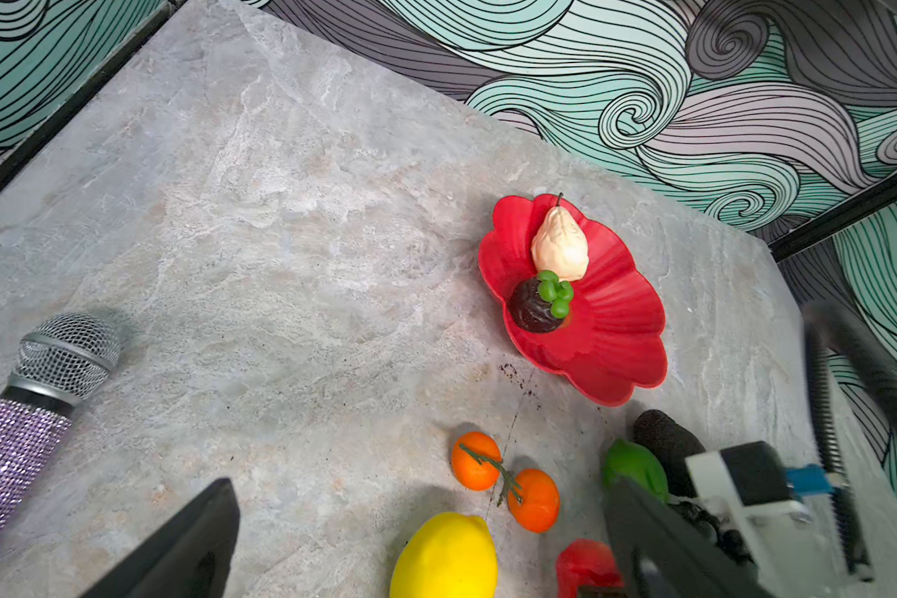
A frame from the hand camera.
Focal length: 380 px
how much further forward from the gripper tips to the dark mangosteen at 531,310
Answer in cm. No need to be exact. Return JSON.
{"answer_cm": 28}
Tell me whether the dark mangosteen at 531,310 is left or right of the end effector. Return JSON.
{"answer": "right"}
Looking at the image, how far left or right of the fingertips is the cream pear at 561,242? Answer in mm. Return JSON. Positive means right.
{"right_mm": 170}
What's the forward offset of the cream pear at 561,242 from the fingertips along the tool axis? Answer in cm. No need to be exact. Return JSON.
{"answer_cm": 35}
